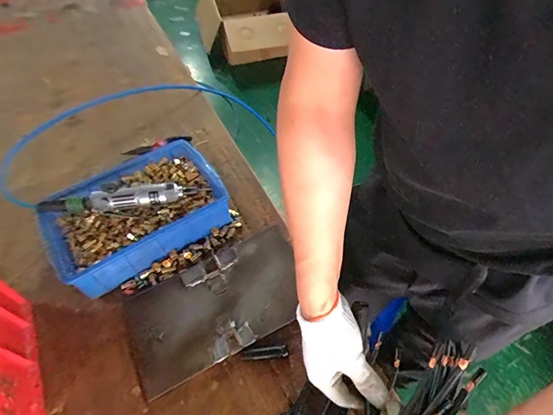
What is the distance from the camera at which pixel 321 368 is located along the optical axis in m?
0.44

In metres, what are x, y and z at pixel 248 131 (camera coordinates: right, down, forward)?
(-0.144, -0.411, 1.974)

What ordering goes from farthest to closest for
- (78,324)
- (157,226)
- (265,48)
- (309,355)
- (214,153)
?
(265,48) → (214,153) → (157,226) → (78,324) → (309,355)

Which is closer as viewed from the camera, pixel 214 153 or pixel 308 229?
pixel 308 229

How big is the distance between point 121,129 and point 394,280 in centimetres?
72.0

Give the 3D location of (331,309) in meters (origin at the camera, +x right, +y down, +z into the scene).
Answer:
(0.065, 0.119, 0.418)

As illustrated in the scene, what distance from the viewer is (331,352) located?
42.9 cm

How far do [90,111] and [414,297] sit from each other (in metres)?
0.84

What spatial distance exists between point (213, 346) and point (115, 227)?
0.29 metres

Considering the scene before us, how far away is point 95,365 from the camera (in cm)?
58.1

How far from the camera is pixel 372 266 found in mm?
632

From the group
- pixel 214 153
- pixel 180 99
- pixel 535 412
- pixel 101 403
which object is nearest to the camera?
pixel 535 412

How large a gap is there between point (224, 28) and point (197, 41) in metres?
0.55

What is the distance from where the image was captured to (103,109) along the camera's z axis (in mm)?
899

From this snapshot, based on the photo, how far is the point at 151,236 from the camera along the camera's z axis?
0.62 metres

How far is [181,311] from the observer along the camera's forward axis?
0.61 metres

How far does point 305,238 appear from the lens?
410 millimetres

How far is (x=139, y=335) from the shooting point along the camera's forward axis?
23.44 inches

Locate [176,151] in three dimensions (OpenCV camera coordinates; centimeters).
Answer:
(-20.2, -11.5, 76.0)

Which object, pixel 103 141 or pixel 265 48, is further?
pixel 265 48

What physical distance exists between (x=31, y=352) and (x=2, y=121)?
0.75 meters

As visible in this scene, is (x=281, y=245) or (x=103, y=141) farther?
(x=103, y=141)

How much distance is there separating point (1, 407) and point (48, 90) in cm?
86.9
